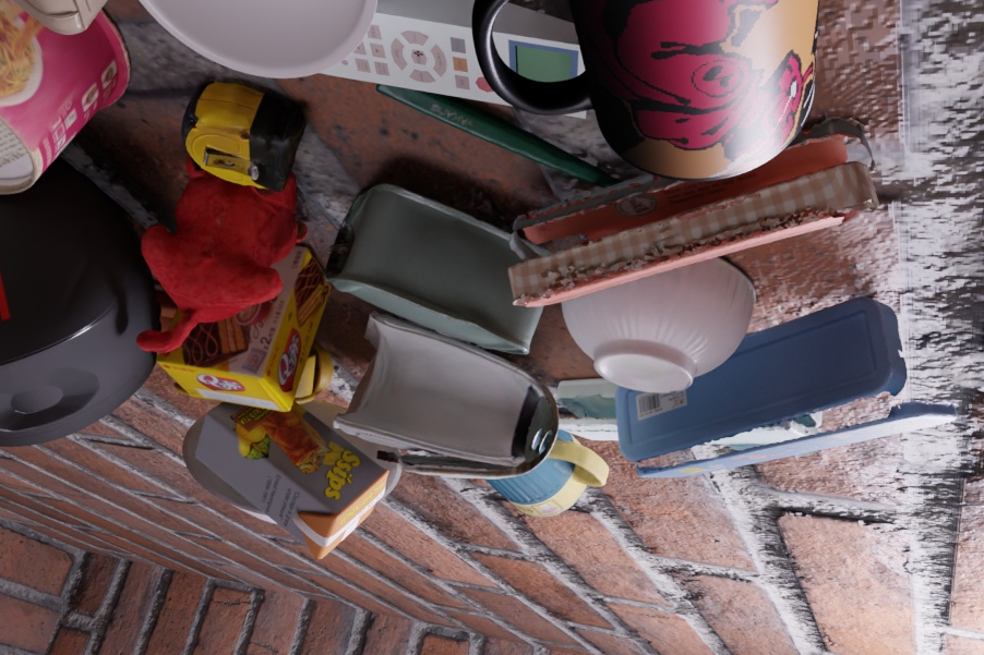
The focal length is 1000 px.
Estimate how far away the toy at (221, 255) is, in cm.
61.7
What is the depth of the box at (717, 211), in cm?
49.3
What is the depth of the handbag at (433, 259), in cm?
59.8
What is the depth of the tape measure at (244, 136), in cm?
55.2
